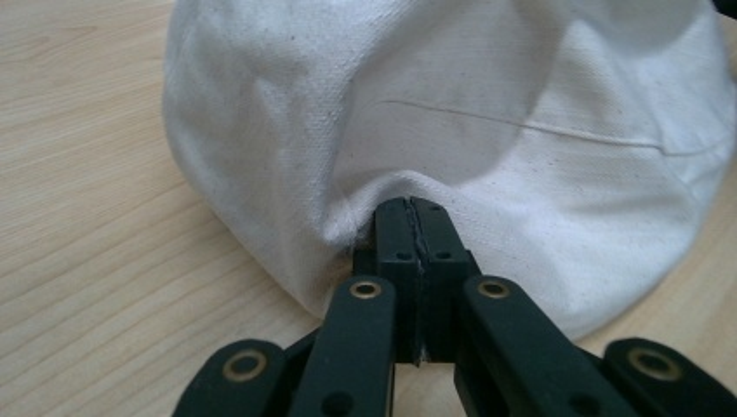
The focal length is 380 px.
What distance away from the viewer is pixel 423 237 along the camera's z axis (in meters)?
0.089

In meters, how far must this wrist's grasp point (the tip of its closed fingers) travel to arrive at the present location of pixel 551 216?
0.076

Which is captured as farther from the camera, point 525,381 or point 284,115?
point 284,115

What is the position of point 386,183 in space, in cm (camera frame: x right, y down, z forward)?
(0.5, -0.8, 11.2)

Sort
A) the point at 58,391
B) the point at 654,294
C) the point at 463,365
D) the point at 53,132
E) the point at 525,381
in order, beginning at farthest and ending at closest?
the point at 53,132 → the point at 654,294 → the point at 58,391 → the point at 463,365 → the point at 525,381

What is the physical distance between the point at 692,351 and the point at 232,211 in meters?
0.163

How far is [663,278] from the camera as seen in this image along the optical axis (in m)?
0.144

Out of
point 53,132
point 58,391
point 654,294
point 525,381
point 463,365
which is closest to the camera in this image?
point 525,381

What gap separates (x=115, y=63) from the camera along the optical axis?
0.211 m

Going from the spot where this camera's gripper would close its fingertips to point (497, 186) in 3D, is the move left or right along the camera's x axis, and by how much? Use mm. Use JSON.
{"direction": "right", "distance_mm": 43}

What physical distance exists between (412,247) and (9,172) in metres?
0.185

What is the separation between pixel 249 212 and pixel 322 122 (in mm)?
35

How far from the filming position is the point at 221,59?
8.6 centimetres

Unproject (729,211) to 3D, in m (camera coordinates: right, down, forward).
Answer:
(0.165, 0.001, 0.172)

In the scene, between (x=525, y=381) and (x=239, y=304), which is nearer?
(x=525, y=381)

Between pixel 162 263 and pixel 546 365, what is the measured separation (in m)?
0.136

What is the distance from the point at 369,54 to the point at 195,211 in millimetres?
109

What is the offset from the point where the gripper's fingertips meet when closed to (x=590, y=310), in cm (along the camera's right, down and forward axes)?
(6.1, 3.1, 0.9)

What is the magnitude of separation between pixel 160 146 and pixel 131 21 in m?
0.118

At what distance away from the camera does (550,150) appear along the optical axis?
0.513ft

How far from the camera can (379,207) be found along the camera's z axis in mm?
104

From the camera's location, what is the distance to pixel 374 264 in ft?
0.298

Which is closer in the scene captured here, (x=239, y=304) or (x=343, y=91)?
(x=343, y=91)

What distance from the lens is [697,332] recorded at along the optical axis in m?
0.137

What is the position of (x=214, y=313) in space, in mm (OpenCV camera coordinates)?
(-54, 37, 132)

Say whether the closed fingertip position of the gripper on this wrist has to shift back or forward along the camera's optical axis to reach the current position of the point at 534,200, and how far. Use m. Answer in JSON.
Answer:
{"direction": "forward", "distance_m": 0.043}

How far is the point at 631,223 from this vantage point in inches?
5.97
